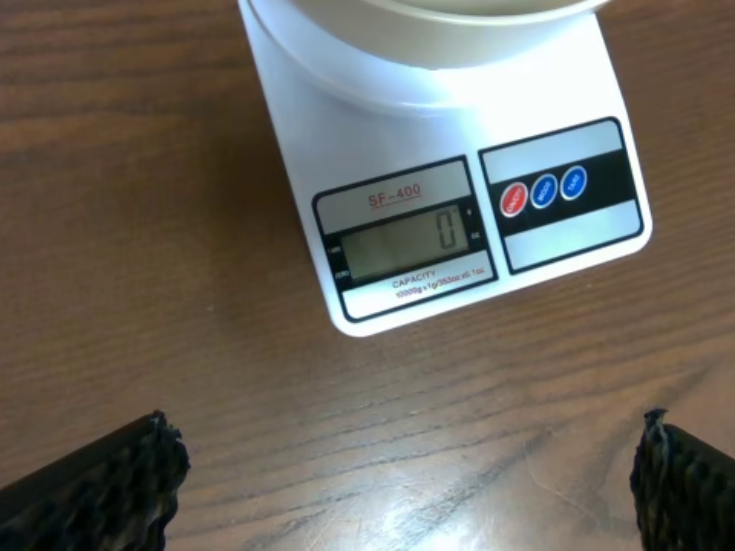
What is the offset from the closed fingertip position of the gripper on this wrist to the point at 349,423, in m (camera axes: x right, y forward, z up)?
(-0.015, 0.123, -0.030)

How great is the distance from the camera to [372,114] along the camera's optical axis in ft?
0.678

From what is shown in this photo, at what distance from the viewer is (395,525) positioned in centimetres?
21.5

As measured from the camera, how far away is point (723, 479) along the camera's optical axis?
0.230 feet

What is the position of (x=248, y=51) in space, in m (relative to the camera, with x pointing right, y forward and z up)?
(-0.053, 0.231, 0.102)

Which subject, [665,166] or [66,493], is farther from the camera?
[665,166]

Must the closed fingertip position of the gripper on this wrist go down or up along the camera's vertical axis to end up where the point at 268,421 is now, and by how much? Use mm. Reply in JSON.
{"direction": "down", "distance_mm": 29}

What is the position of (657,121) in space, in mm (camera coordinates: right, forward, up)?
(144, 233, 76)

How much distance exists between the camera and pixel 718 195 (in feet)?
0.759

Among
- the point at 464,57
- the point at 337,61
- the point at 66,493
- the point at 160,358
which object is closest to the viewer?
the point at 66,493

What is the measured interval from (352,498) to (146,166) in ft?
0.558

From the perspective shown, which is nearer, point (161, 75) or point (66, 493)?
point (66, 493)

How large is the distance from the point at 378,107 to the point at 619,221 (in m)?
0.117

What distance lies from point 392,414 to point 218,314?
3.43 inches

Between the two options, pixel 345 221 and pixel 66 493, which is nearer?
pixel 66 493

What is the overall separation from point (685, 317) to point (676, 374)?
28mm

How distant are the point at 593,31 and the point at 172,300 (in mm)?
220

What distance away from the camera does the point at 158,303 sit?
221 millimetres

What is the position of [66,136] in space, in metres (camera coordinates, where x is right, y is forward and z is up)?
(-0.129, 0.226, 0.060)

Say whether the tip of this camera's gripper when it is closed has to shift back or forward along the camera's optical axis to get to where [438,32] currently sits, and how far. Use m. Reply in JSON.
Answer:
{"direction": "forward", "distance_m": 0.041}

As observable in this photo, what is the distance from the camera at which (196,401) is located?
217 millimetres

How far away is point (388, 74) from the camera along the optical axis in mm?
196

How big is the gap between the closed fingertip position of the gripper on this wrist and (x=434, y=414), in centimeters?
12.9

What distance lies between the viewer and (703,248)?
9.01 inches

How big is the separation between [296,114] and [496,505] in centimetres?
19.0

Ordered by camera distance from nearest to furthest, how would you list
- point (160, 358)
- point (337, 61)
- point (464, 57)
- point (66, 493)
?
1. point (66, 493)
2. point (464, 57)
3. point (337, 61)
4. point (160, 358)

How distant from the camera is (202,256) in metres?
0.223
